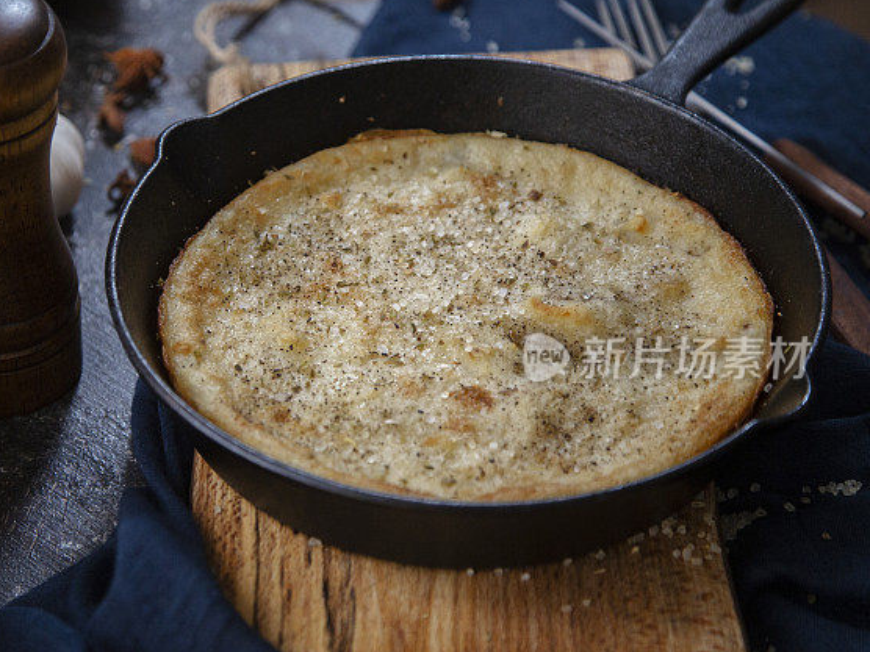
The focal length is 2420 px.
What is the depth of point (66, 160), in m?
0.942
